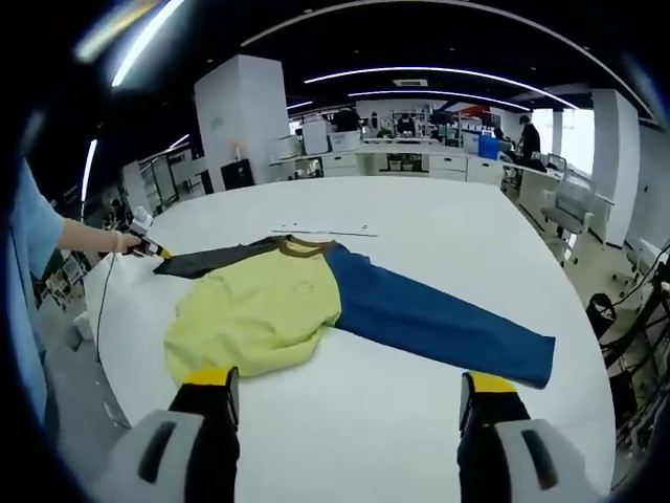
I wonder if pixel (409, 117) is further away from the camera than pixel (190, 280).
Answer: yes
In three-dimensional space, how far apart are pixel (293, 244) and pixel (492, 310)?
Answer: 41.7 cm
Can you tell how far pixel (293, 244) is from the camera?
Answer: 49.0 cm
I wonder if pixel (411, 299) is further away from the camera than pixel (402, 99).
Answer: no
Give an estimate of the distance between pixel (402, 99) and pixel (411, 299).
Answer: 700.1 cm
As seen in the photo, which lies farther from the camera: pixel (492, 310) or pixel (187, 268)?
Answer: pixel (187, 268)
